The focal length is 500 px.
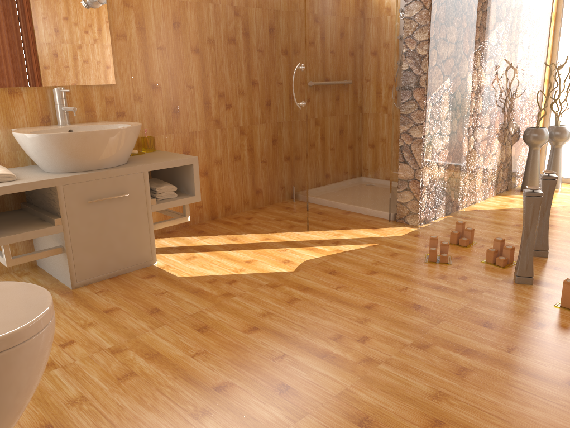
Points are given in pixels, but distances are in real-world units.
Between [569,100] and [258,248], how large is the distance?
330 cm

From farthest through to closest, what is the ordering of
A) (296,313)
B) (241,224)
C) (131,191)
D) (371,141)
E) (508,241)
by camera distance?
1. (371,141)
2. (241,224)
3. (508,241)
4. (131,191)
5. (296,313)

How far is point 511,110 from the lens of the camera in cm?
402

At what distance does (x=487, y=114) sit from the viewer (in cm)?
373

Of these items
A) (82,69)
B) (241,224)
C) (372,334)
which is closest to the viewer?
(372,334)

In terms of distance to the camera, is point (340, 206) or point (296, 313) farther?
point (340, 206)

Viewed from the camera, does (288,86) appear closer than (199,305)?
No

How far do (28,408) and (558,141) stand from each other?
4.28 m

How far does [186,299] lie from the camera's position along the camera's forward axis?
7.71 ft

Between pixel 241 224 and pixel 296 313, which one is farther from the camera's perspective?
pixel 241 224

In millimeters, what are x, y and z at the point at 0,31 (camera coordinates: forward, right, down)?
(2497, -1437, -922)

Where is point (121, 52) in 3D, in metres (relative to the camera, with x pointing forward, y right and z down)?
(2.96, -0.98, -0.96)

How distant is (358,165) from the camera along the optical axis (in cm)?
478

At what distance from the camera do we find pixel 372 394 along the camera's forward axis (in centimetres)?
162

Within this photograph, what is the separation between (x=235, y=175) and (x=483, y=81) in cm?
193

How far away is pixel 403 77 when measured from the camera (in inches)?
125

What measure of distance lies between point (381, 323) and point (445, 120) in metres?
1.76

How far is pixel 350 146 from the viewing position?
15.2ft

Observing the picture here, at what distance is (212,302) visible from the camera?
7.57 ft

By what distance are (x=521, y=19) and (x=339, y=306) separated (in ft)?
9.79

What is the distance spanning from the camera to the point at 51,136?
7.62 feet

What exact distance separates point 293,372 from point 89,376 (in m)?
0.72

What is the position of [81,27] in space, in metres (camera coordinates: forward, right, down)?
(2.77, -1.14, -1.04)
